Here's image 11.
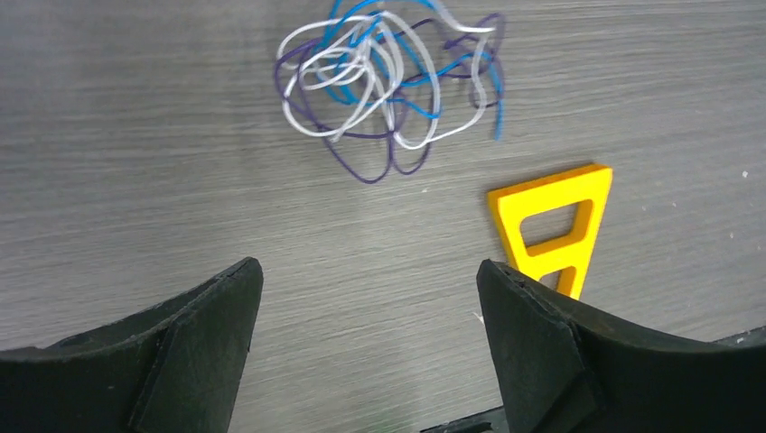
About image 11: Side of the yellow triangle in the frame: right.
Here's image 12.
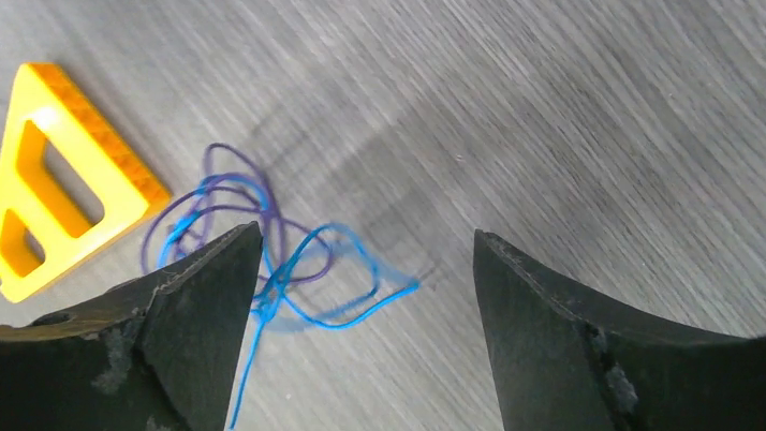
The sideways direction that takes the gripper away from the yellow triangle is right.
